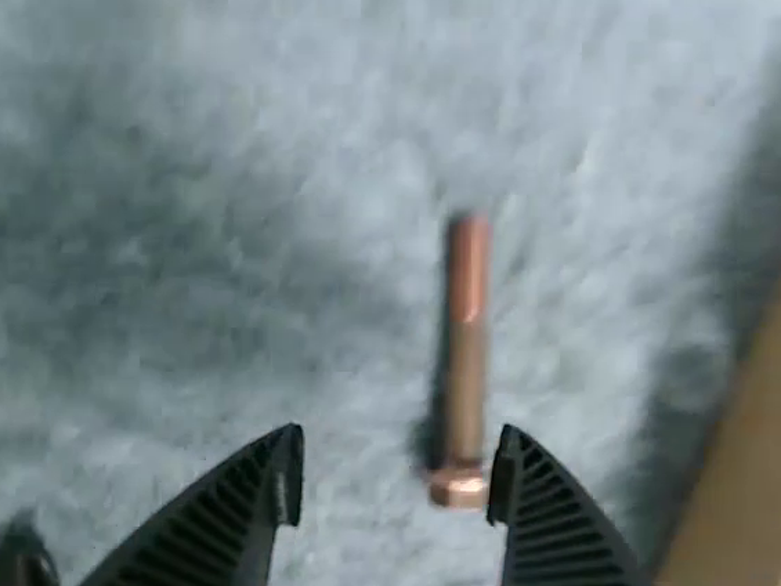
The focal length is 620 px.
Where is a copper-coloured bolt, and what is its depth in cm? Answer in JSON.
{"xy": [466, 355], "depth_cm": 15.6}
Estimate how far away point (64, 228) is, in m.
0.154
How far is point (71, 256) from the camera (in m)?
0.154
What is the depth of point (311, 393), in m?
0.158
